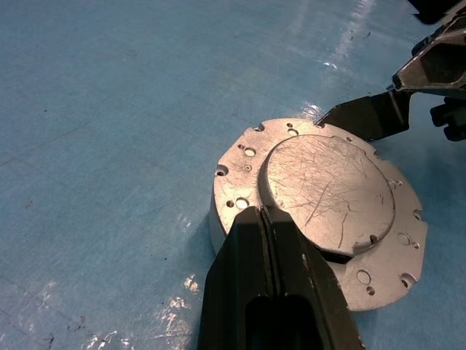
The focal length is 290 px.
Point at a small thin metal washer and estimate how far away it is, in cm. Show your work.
Position in the image: (348, 200)
Edge pixels: (218, 163), (422, 252)
Size in the image = √((422 - 218)² + (252 - 163)²) = 223 px
True size ≈ 9.0 cm
Distance = focal length × true size / size in the image = 290 × 9.0 / 223 = 11.7 cm
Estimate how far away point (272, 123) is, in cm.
13.8
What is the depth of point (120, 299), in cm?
12.2
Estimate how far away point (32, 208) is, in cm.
13.7
